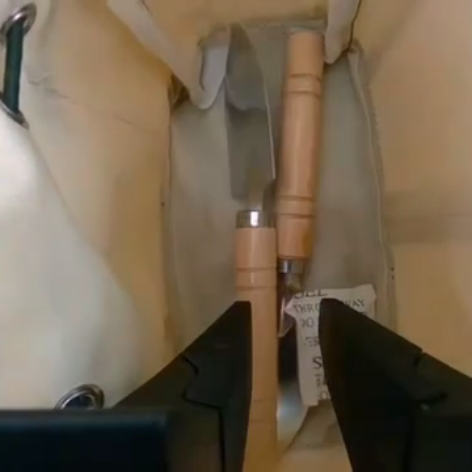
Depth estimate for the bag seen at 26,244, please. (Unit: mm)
71 mm
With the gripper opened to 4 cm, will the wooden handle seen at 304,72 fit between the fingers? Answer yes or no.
yes
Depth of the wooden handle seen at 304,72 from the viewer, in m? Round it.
0.16 m
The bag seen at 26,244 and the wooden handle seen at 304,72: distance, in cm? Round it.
13 cm
